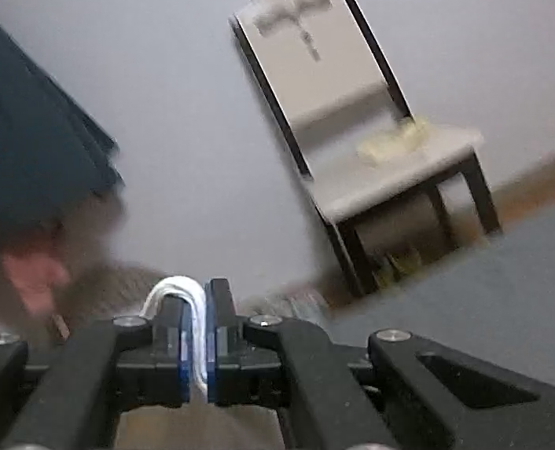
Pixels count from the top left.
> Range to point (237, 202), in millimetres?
1682 millimetres.
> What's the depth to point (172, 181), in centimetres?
164.6 centimetres.
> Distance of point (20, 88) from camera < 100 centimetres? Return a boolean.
False
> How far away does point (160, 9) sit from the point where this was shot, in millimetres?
1536 millimetres.
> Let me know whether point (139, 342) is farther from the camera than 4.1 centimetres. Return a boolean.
True
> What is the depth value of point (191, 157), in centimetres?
163.6 centimetres.
